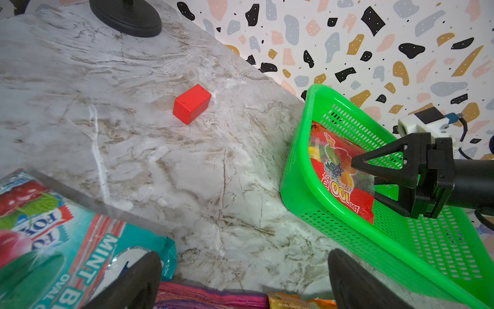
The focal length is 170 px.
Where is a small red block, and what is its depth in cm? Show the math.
Location: (193, 102)
Edges: (176, 116), (206, 90)
Size in the image = √((206 - 176)² + (116 - 90)²) = 40 px
Actual size ≈ 6.1 cm
Distance = focal length × actual size / size in the image = 170 × 6.1 / 40 = 25.9 cm
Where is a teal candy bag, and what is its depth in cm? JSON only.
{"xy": [67, 249], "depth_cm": 12.7}
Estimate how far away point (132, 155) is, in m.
0.21
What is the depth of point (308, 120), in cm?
21.8
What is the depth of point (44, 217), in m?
0.13
